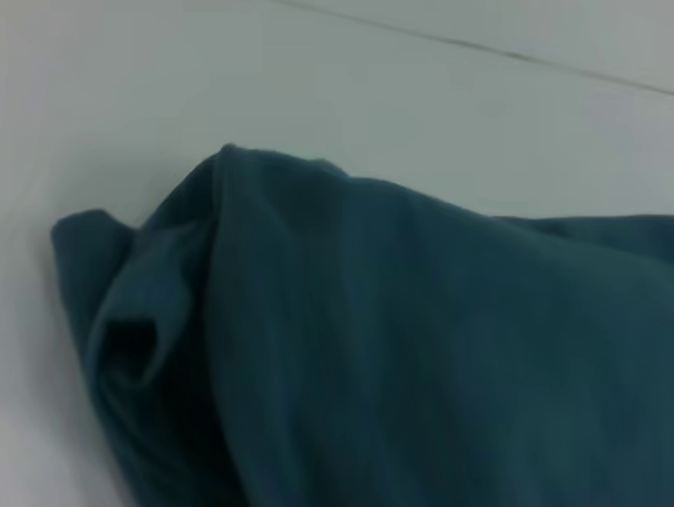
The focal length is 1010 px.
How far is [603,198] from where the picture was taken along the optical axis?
0.391 metres

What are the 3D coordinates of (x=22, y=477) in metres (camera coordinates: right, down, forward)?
(-0.063, 0.045, 0.199)

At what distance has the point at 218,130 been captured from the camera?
30.0cm

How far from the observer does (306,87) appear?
0.338m

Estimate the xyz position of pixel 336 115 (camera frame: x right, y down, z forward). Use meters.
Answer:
(0.000, -0.046, 0.336)

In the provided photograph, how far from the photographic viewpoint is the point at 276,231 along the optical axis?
234 mm

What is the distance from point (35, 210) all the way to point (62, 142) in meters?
0.027

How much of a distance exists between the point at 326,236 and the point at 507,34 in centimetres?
23.3

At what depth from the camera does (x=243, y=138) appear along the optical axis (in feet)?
0.995

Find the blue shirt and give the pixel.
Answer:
(478, 419)

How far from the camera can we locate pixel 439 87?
1.255ft

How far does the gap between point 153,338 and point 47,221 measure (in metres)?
0.046

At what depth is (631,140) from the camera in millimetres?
434

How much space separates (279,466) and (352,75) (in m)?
0.181

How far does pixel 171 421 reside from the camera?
0.219 metres

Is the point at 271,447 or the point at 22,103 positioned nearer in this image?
the point at 271,447

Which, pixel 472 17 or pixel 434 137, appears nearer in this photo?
pixel 434 137
